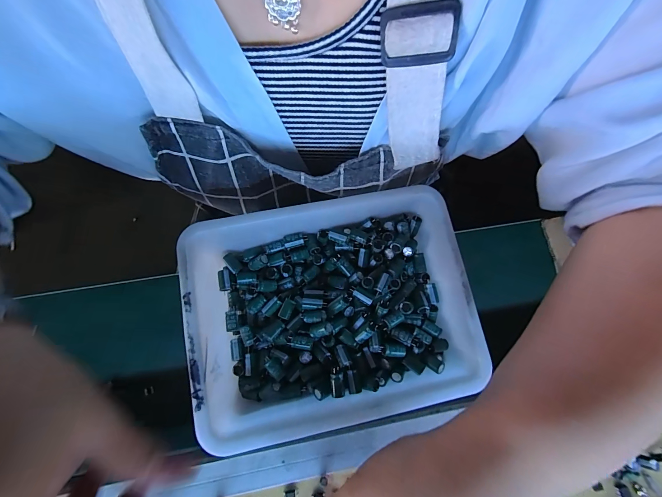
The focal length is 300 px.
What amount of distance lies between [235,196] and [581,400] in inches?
9.89

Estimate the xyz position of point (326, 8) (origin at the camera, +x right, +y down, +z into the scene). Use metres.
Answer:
(-0.002, -0.124, 0.153)

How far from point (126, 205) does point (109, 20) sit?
31.72 inches

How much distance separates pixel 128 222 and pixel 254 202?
744 mm

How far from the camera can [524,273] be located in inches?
12.12

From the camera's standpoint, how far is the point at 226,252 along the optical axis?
0.831 feet

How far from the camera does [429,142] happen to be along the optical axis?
0.657ft

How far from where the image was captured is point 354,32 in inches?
6.21

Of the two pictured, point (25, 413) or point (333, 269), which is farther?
point (333, 269)

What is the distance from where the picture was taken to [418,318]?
241mm

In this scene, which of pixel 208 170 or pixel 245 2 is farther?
pixel 208 170

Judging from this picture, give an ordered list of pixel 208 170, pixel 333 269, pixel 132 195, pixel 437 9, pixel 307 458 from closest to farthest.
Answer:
pixel 437 9 → pixel 307 458 → pixel 208 170 → pixel 333 269 → pixel 132 195

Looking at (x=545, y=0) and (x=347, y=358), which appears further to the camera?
(x=347, y=358)

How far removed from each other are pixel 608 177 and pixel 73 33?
0.975 ft

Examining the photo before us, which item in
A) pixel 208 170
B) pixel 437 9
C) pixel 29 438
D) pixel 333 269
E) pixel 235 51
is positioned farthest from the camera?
pixel 333 269

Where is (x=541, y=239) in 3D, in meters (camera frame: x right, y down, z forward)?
(0.219, -0.009, 0.307)

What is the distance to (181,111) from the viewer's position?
0.620ft

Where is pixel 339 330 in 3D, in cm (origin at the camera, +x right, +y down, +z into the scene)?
(0.7, 6.6, 23.7)

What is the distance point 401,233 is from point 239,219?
13.2 cm

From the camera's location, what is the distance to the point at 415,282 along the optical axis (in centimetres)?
25.3

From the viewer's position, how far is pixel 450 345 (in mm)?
238

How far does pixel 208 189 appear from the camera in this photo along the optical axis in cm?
24.9

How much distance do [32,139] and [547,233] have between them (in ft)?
1.51
